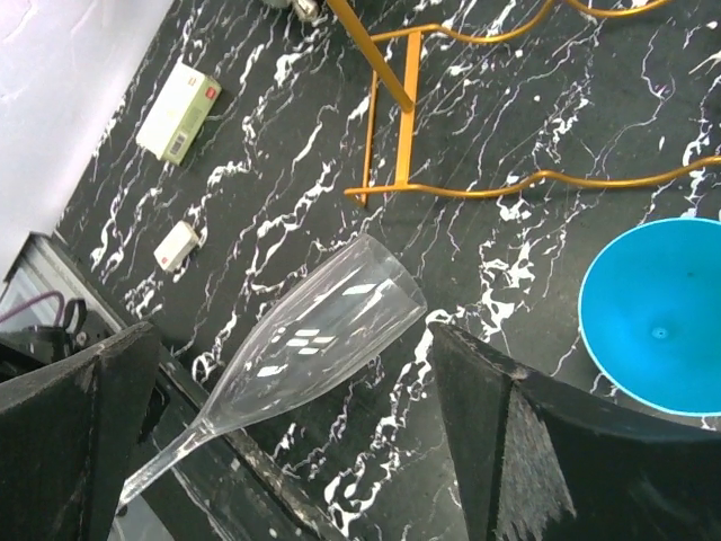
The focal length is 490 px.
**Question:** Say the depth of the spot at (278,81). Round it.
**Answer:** Roughly 0.56 m

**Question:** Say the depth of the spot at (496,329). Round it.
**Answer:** Roughly 0.41 m

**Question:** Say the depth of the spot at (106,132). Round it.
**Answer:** Roughly 0.69 m

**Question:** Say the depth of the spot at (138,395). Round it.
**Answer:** Roughly 0.13 m

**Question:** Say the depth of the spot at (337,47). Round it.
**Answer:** Roughly 0.54 m

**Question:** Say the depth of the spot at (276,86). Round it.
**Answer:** Roughly 0.56 m

